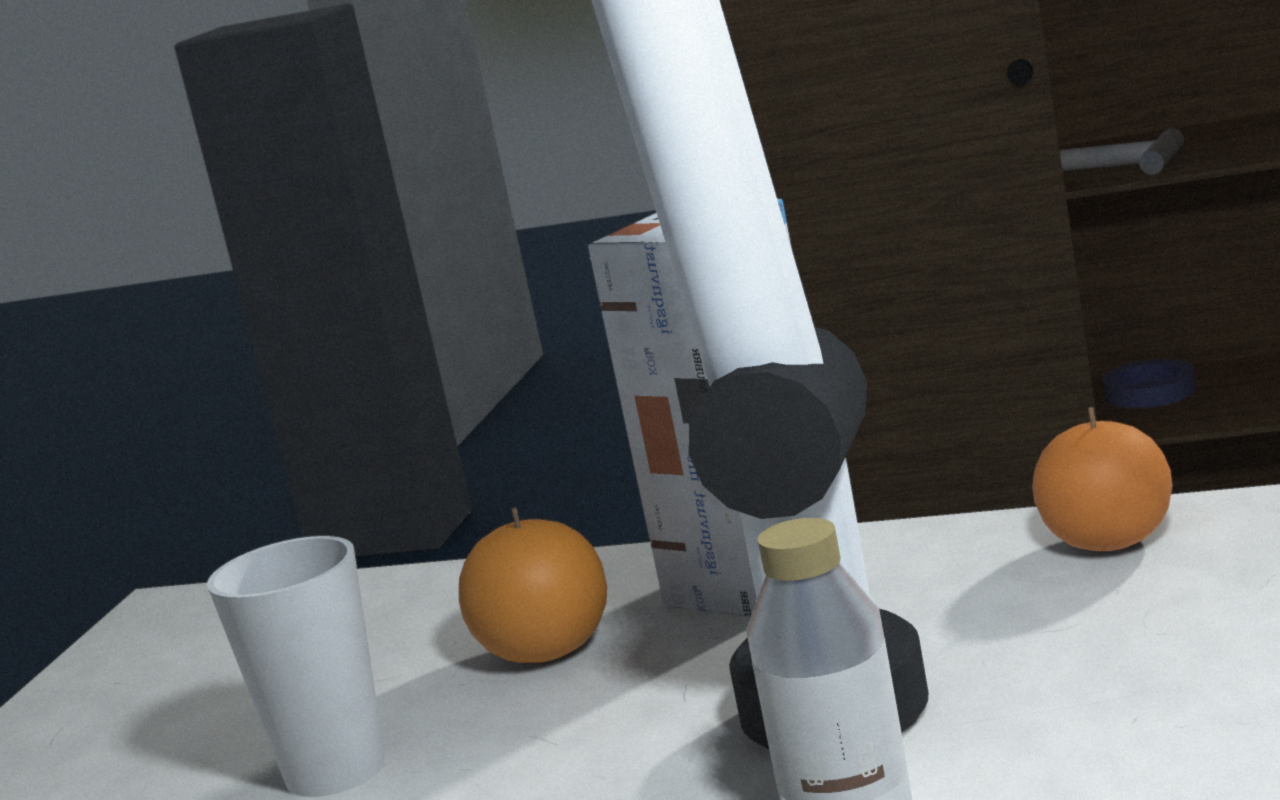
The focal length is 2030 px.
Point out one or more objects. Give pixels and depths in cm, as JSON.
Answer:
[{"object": "bottle", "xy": [823, 672], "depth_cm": 76.4}]

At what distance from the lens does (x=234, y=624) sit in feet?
2.91

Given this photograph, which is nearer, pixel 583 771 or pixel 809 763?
pixel 809 763

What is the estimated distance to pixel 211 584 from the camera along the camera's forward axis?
89.9cm

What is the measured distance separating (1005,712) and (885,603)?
5.54 inches

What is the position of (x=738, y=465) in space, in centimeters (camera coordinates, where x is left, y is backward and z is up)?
(-4.0, -82.4, -2.7)

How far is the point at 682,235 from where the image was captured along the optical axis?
81.2 centimetres

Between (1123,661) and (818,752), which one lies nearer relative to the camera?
(818,752)

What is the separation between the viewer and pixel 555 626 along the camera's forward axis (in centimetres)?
97.6

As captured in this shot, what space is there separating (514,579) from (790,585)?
0.776ft

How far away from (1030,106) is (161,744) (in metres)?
1.46

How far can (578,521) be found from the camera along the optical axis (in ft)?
11.01

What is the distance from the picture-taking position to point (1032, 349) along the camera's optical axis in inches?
90.35

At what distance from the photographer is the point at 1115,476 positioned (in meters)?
0.97

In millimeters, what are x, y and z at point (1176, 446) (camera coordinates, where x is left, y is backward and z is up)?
(-683, -2581, -59)

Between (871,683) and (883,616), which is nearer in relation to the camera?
(871,683)

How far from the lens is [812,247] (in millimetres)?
2305

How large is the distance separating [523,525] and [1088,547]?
276 mm
